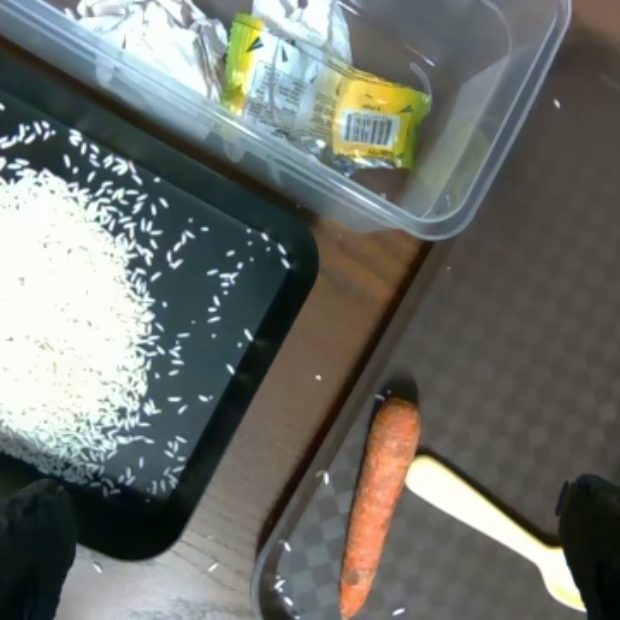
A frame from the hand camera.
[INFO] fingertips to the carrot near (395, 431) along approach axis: 0.17m
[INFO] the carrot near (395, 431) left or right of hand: right
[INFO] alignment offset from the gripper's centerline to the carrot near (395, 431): right 0.04m, down 0.12m
